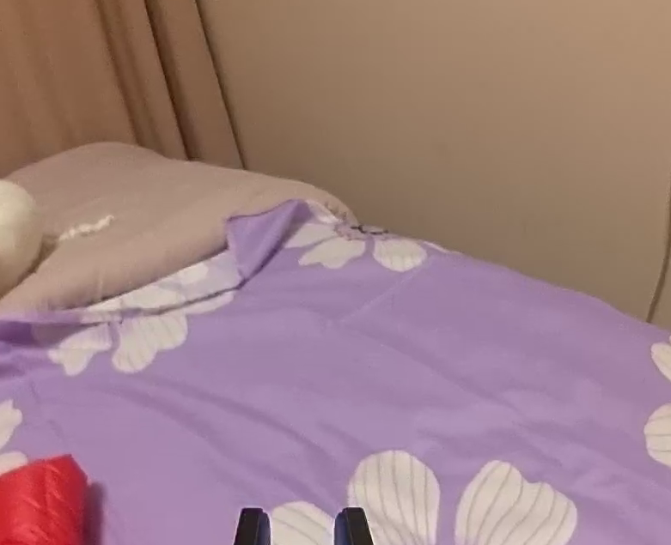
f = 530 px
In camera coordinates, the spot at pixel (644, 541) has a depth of 8.3 in.
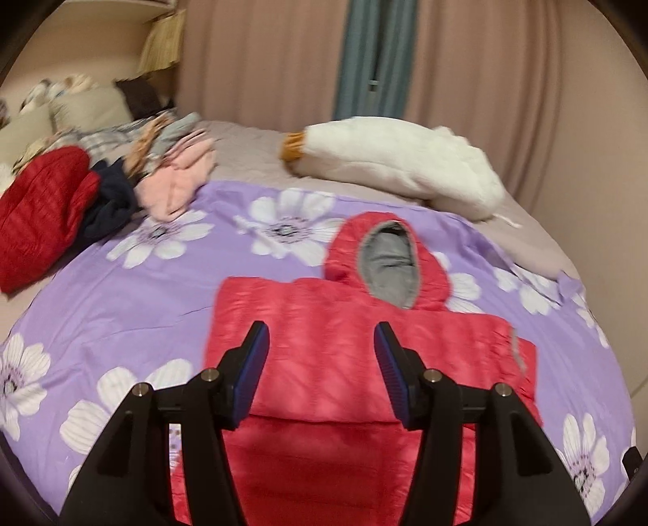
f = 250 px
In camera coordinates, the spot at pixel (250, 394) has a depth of 3.2 in.
